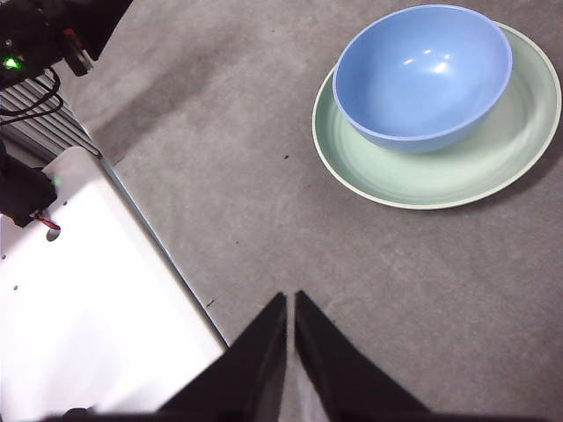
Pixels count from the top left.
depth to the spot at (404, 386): 28.4 centimetres
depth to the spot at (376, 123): 36.3 centimetres
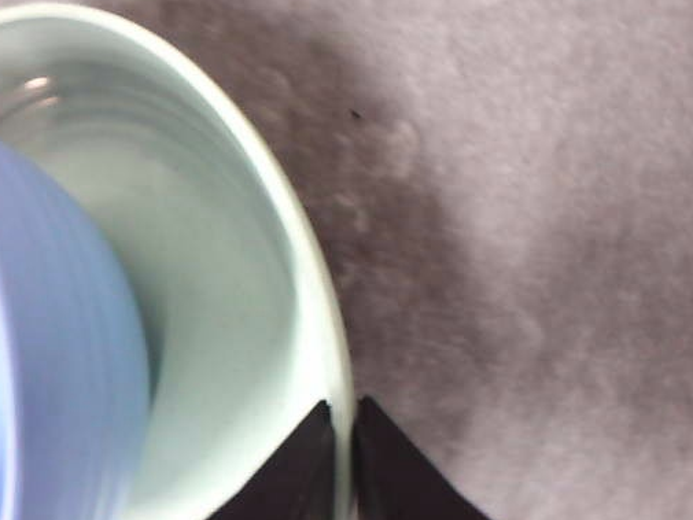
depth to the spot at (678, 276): 12.6 centimetres
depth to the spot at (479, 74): 14.4 centimetres
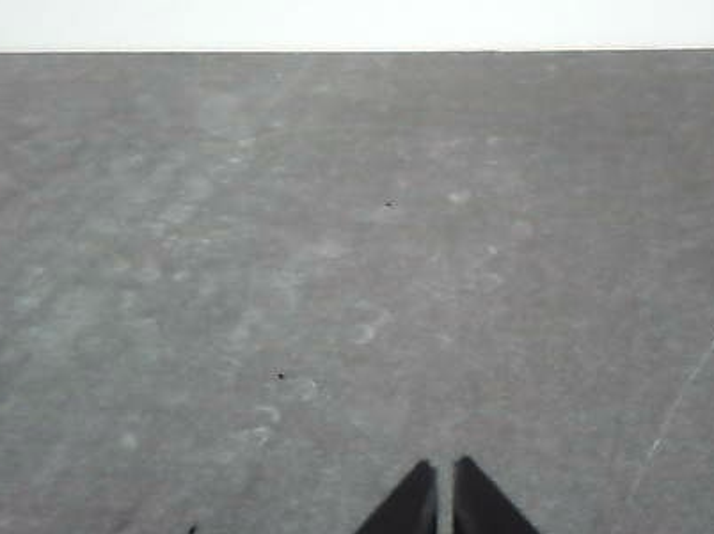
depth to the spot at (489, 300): 37.6 centimetres
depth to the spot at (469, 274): 39.8 centimetres
